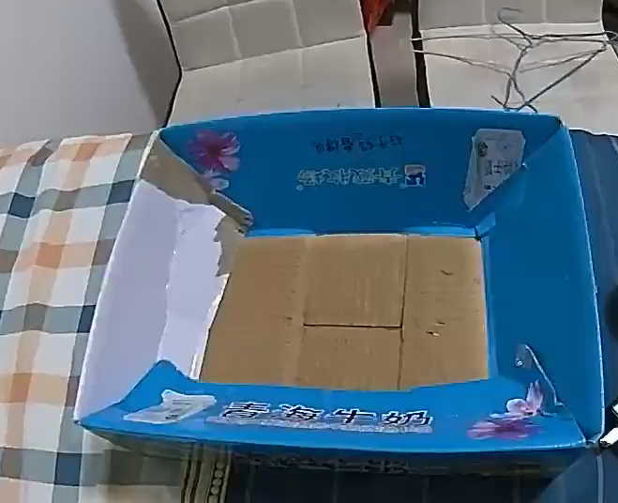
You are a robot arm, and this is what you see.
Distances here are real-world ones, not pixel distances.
Euclidean pixel <529, 501>–pixel <554, 68>: 91.1 centimeters
farther-by pixel <507, 38> vs pixel <529, 501>: 71.5 centimeters
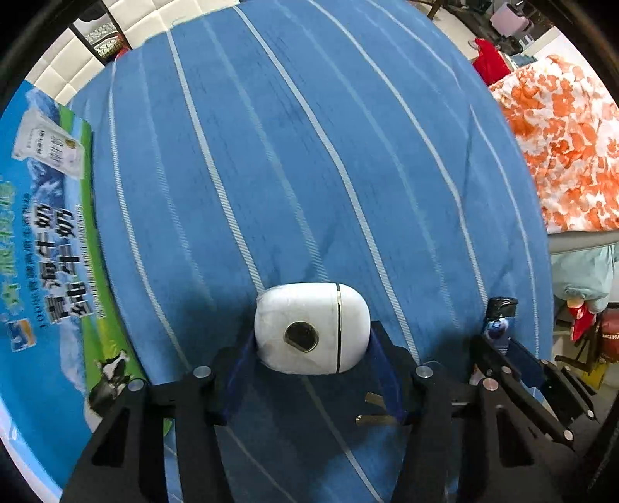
Euclidean pixel <478, 113>–pixel <325, 370>: 25.6 centimeters
farther-by pixel <145, 299> vs pixel <325, 370>: 3.1 centimeters
